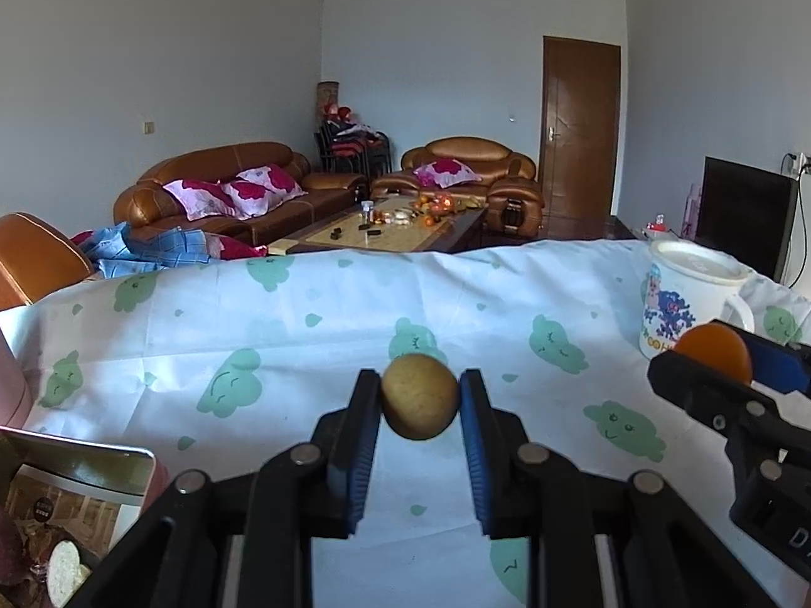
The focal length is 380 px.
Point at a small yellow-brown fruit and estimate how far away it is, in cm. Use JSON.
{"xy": [418, 386], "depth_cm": 10.8}
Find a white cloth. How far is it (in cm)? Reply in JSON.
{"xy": [216, 366], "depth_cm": 26.2}
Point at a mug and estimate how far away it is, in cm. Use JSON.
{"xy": [693, 282], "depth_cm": 24.1}
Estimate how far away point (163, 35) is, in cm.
190.7
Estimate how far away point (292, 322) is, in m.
0.296
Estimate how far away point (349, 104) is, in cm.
412.0
